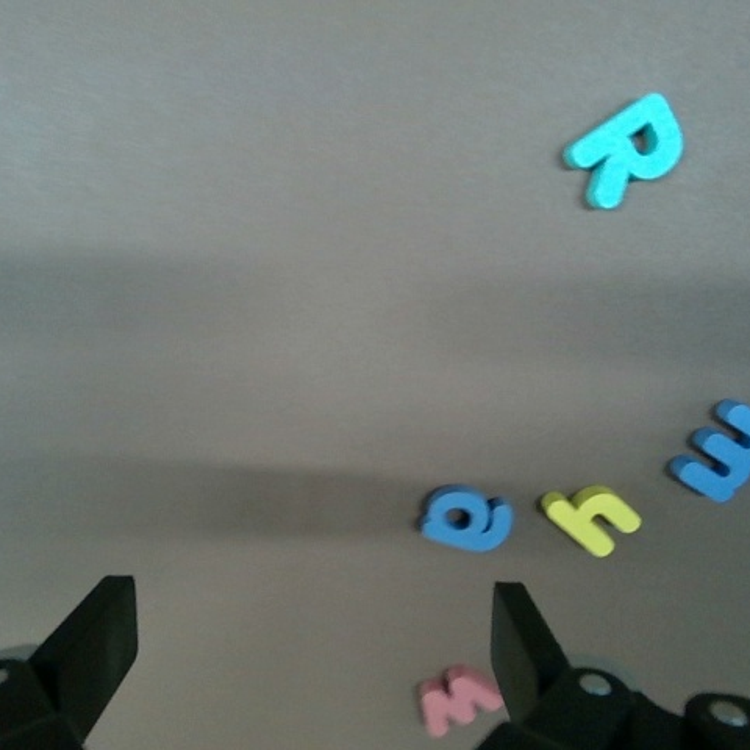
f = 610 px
[INFO] end effector lateral offset to the small blue foam letter seen at (607, 152): right: 0.095 m
[INFO] Hand cam up/down from the gripper's centerline for the small blue foam letter seen at (607, 152): up
